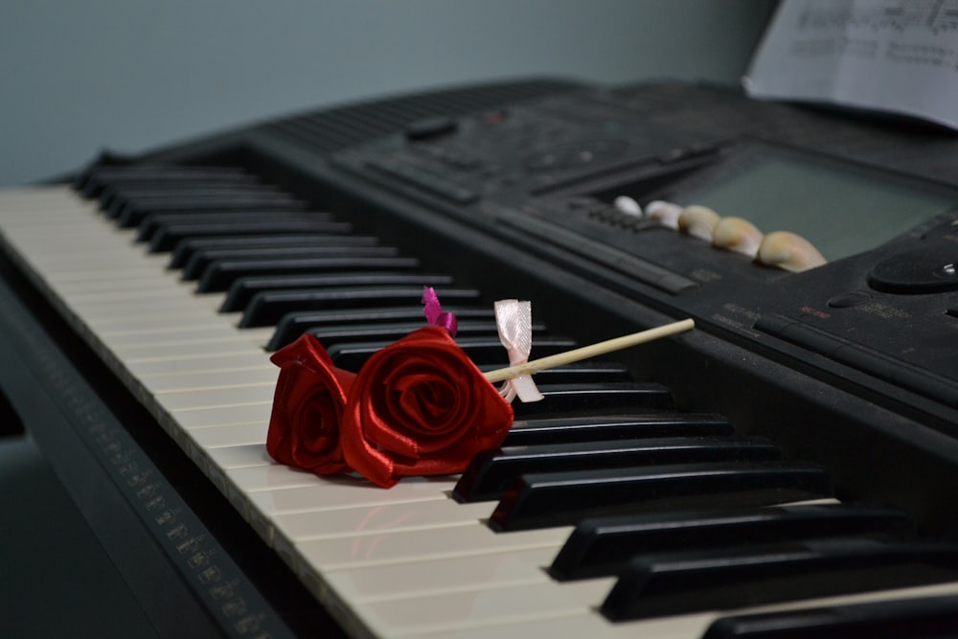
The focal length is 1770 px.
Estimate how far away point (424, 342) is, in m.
0.354
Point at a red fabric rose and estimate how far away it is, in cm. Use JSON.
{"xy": [421, 411], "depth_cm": 36.1}
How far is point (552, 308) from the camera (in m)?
0.484
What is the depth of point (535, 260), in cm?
50.2
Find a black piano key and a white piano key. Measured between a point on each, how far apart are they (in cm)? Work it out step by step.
Black piano key: at (713, 533), depth: about 33.8 cm
White piano key: at (420, 546), depth: about 34.1 cm
Gap across the image: about 5.6 cm
Depth gap = 34.1 - 33.8 = 0.3 cm
Straight-line distance = sqrt(gap across the image^2 + depth gap^2) = sqrt(5.6^2 + 0.3^2) = 5.6 cm
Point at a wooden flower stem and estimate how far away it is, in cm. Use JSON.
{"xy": [590, 352], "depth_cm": 40.1}
